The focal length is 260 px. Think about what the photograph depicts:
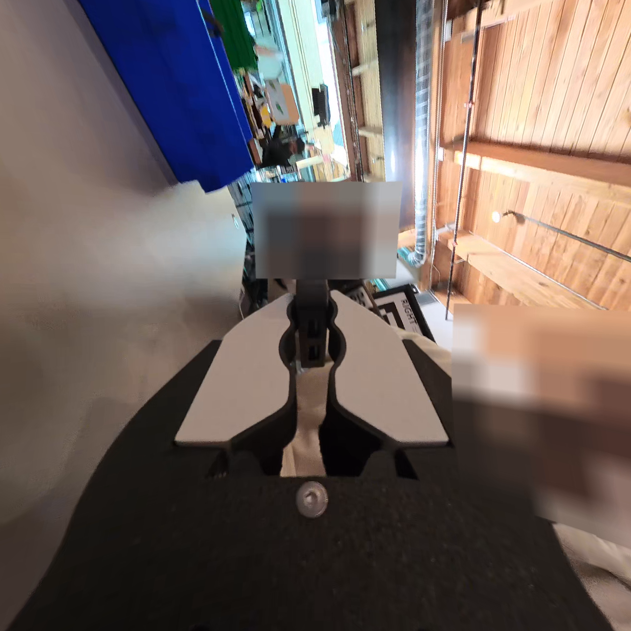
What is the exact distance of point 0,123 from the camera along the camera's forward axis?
0.454 ft

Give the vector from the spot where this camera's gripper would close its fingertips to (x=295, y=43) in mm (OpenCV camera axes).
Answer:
(-377, -5072, 4810)

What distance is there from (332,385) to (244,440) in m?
0.027

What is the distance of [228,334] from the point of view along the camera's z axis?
9.7 centimetres

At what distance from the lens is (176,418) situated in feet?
0.222

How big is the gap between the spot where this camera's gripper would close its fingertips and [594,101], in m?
3.550

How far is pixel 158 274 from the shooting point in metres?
0.245

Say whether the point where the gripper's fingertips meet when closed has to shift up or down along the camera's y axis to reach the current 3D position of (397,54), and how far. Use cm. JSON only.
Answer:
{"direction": "up", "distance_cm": 315.9}

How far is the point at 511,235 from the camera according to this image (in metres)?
3.499

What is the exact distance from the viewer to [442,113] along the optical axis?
362.1 cm

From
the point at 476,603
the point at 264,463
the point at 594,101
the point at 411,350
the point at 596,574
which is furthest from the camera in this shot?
the point at 594,101

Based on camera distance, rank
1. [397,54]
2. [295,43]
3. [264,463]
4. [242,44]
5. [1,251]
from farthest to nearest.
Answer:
[295,43] → [397,54] → [242,44] → [264,463] → [1,251]

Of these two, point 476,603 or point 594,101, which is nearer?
point 476,603

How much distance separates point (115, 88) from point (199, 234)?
16.1 centimetres

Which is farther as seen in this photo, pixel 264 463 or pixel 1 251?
pixel 264 463

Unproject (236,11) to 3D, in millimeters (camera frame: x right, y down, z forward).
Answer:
(-355, -1366, 1189)

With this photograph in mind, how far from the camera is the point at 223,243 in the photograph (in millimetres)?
479

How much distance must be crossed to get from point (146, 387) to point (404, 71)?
455.3 centimetres

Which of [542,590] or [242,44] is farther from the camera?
[242,44]

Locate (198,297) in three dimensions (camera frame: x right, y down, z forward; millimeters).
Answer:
(-138, -21, 310)

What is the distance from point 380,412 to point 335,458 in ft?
1.106

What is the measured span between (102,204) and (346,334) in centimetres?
21.5

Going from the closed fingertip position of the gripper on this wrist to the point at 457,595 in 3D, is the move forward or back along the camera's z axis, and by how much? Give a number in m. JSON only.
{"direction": "back", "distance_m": 0.104}

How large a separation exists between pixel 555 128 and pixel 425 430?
383.8 cm

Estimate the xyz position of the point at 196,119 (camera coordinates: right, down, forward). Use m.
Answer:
(-0.136, -0.223, 0.301)

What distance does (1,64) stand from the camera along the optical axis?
5.84 inches

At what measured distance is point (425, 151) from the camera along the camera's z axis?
3464mm
